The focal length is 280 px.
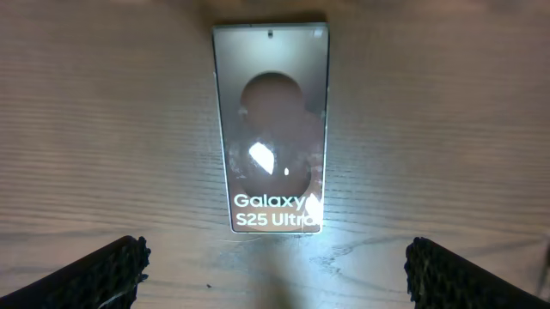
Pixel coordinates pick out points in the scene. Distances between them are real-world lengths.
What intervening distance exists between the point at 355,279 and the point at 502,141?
0.577ft

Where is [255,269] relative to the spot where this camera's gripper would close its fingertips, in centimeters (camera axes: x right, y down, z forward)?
(-2.0, 7.8, 17.4)

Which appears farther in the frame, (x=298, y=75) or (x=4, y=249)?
(x=4, y=249)

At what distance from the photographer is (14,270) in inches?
10.68

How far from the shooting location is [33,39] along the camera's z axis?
19.0 centimetres

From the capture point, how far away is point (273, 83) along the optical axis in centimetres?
19.4

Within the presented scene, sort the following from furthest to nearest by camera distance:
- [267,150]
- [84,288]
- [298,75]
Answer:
[267,150], [298,75], [84,288]

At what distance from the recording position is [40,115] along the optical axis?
0.21m

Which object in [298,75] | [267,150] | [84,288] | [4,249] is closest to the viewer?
[84,288]

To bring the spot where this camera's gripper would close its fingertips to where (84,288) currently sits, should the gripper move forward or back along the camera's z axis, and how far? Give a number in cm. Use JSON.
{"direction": "back", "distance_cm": 2.6}

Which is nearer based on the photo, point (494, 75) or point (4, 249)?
point (494, 75)

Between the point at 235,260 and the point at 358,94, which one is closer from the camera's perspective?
the point at 358,94

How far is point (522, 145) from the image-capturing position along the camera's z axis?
218 mm

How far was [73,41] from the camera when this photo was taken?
0.625ft

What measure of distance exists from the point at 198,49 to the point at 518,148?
0.26 meters

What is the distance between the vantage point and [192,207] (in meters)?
0.24

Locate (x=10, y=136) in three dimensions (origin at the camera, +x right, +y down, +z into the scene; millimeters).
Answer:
(-209, -15, 217)

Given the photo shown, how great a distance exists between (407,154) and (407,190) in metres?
0.03

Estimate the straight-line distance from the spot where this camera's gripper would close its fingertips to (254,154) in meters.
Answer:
0.12

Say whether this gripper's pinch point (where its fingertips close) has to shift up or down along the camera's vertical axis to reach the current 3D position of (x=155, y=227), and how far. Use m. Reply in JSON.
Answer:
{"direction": "down", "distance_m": 0.032}

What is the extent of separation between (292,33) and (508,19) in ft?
0.47

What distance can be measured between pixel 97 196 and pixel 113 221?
27 millimetres

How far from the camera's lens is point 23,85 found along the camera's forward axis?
202 millimetres

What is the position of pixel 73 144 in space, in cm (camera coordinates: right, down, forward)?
(-16.2, -0.8, 21.9)

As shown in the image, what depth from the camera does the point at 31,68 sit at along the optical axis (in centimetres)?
19.8

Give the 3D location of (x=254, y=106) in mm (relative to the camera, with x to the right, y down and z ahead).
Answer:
(-16, -35, 201)

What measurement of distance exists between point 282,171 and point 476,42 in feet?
0.54
